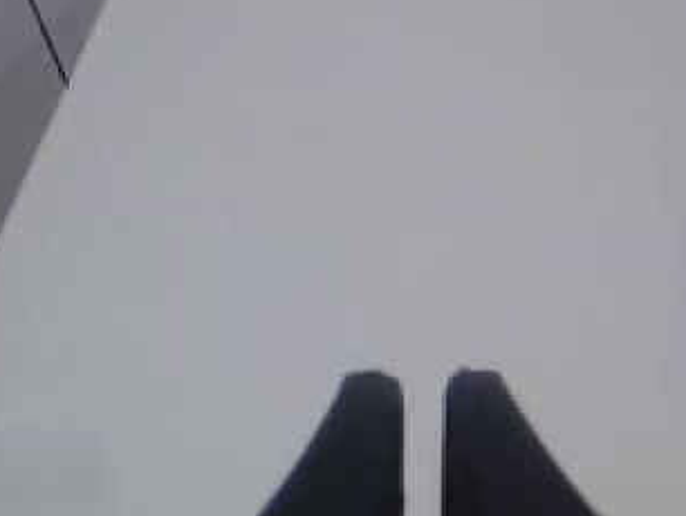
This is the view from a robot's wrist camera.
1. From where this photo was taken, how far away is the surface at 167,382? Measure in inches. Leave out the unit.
23.6
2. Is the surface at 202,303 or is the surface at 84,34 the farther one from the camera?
surface at 84,34
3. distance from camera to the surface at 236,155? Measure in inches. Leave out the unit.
28.2
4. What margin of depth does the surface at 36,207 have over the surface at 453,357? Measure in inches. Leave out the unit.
5.2
